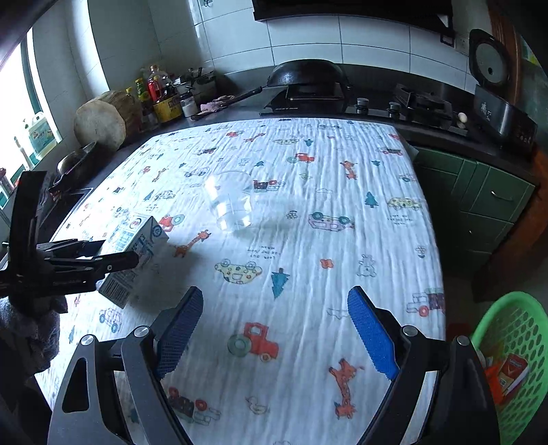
camera depth of the gas stove @ x=421, y=103: 499mm
the carton @ x=137, y=246 observed depth: 193mm
farther from lens, the black wok @ x=305, y=77 or the point at x=113, y=224: the black wok @ x=305, y=77
farther from camera (the point at x=144, y=120 vs the point at x=428, y=326): the point at x=144, y=120
the point at x=228, y=404 to the black wok @ x=305, y=77 dist: 822mm
the point at x=179, y=121 vs the point at x=228, y=404 depth delta: 599mm
the point at x=337, y=374 depth (from camera): 134mm
estimated depth of the point at x=301, y=152: 350mm
